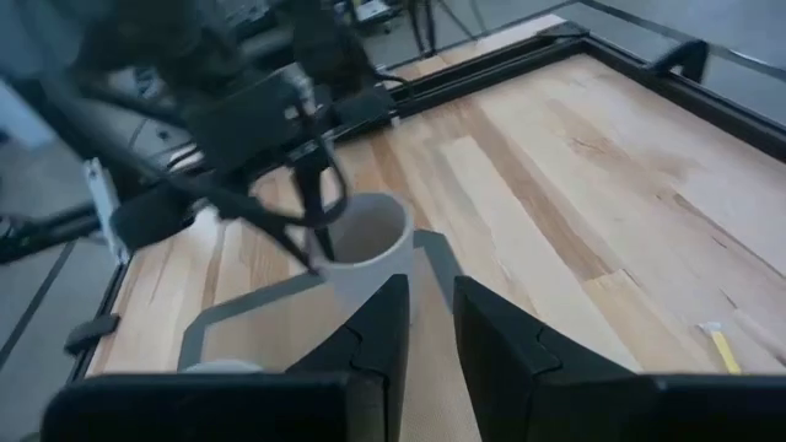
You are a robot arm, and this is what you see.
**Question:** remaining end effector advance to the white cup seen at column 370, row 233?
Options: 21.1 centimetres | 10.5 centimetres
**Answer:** 21.1 centimetres

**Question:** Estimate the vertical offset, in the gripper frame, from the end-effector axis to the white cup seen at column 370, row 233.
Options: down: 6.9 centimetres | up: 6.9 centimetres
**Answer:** down: 6.9 centimetres

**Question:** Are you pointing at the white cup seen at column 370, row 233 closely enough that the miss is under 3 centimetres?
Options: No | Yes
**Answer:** No

